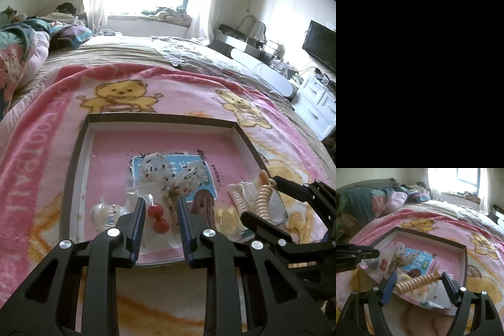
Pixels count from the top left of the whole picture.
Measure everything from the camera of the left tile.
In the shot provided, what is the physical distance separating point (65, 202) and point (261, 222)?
0.196 m

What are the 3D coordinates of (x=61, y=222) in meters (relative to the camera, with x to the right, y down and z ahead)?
(-0.107, 0.056, 0.128)

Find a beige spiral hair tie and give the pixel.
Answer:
(264, 199)

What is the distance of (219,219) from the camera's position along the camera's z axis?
0.169 m

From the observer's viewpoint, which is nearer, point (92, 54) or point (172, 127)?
point (172, 127)

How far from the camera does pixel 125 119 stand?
0.261m

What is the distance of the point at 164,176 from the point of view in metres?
0.193

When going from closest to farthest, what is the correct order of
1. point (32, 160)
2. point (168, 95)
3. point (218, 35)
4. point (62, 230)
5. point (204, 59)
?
point (62, 230), point (32, 160), point (168, 95), point (204, 59), point (218, 35)

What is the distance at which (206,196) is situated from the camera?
0.225 metres

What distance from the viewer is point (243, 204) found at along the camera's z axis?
0.208m

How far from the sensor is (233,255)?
2.57 inches

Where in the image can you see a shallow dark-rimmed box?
[160, 117]

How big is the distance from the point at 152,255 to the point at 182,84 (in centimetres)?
46.9

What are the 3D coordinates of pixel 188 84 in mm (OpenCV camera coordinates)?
(67, -269, 461)

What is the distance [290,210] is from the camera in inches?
9.71

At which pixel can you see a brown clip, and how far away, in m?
[202, 207], 0.212 m

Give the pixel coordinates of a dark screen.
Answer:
[333, 51]

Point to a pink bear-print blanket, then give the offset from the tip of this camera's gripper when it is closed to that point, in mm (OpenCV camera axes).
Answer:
[31,155], offset (-230, -53, 69)

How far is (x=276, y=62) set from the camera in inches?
53.02

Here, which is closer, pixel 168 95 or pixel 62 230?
pixel 62 230

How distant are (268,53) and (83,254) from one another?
8.314 ft

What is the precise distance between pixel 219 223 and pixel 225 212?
1.6 cm
